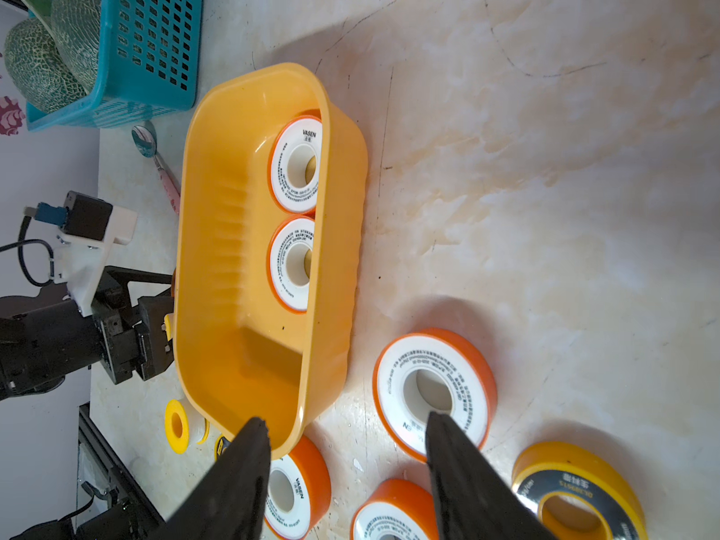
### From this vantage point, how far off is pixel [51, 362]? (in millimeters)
Approximately 240 millimetres.

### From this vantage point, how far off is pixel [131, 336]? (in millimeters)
Approximately 263 millimetres.

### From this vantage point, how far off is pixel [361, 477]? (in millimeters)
Approximately 242 millimetres.

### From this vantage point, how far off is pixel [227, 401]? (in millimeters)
Approximately 259 millimetres.

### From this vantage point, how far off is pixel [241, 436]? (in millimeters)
Approximately 83 millimetres.

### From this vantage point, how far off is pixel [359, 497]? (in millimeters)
Approximately 244 millimetres.

